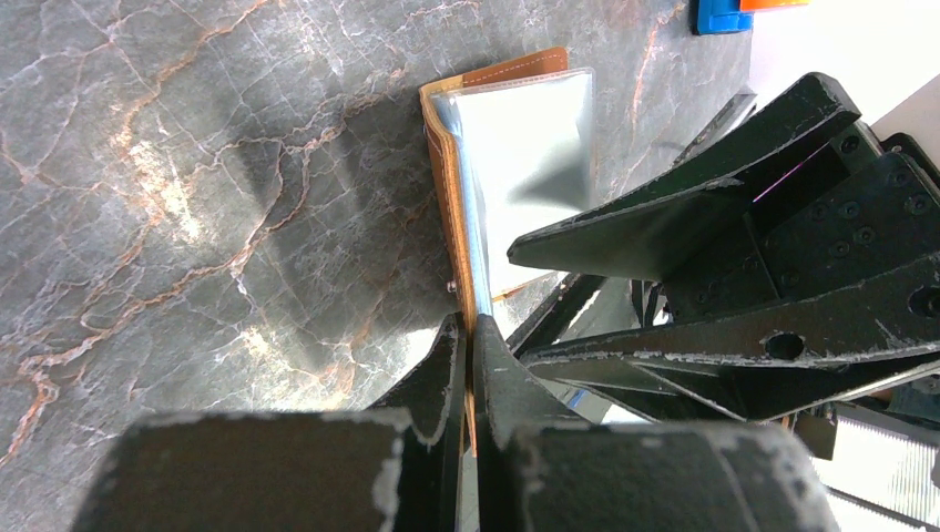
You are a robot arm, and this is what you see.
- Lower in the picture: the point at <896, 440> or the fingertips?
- the point at <896, 440>
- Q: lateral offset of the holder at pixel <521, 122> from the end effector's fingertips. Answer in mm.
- right 20 millimetres
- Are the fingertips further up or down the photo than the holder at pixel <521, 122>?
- down
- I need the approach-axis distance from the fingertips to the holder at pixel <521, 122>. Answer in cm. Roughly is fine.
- around 9 centimetres
